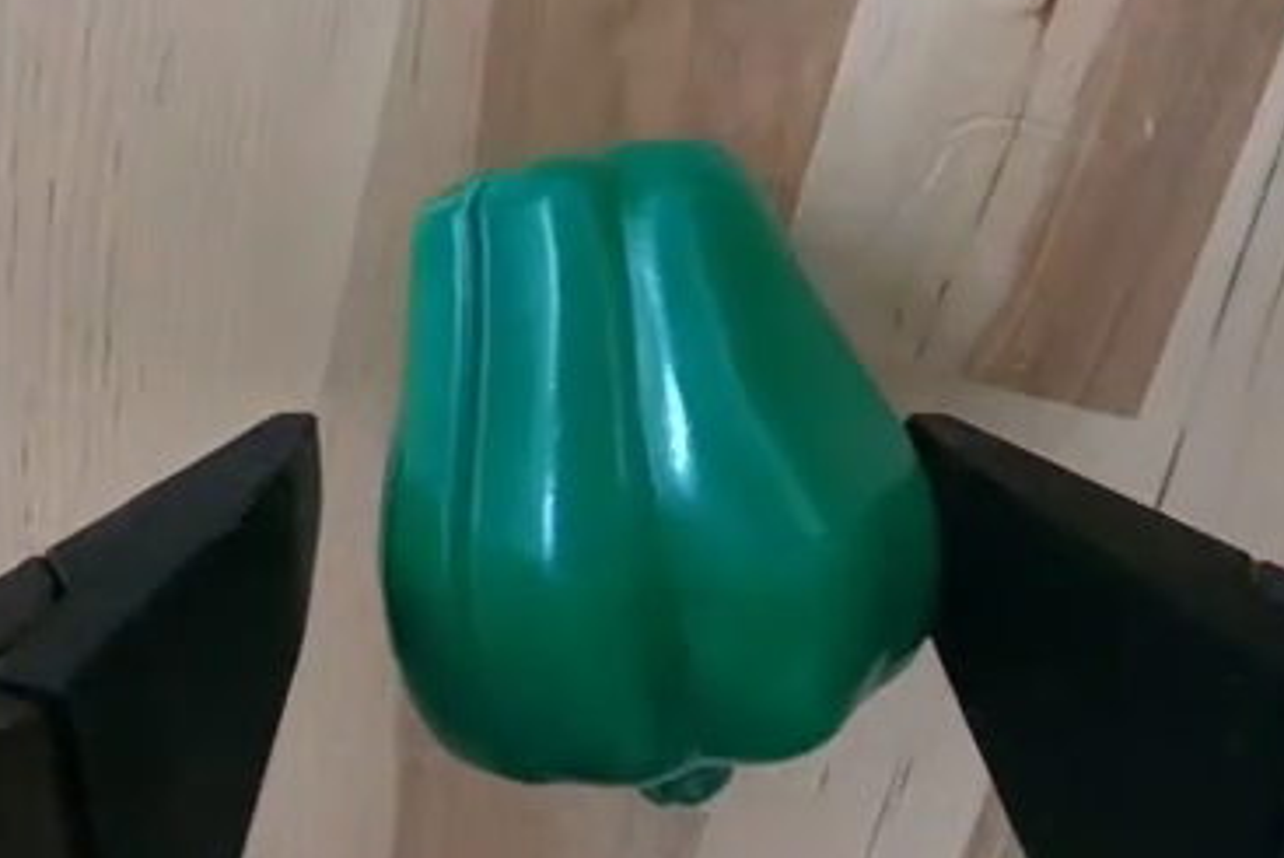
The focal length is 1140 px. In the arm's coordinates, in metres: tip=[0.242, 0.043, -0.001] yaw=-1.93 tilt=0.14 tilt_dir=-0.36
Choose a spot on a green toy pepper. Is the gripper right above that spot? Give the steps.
Green toy pepper: pixel (645, 495)
Where the gripper would land: (633, 474)
Error right in the image: about -0.001 m
Error up in the image: about 0.008 m
Image right, in the arm's axes = (cos(yaw), sin(yaw)) = (cos(-1.93), sin(-1.93)) = (-0.352, -0.936)
Image up, in the arm's axes = (-sin(yaw), cos(yaw)) = (0.936, -0.352)
Move = error right * image right + error up * image up = -0.001 * (-0.352, -0.936) + 0.008 * (0.936, -0.352) = (0.008, -0.002) m
Goal = tip + move = (0.242, 0.043) + (0.008, -0.002) = (0.250, 0.041) m
Length of the move = sqrt(0.008^2 + (-0.002)^2) = 0.008 m
Lined up (within 0.02 m)? 0.008 < 0.02, so yes
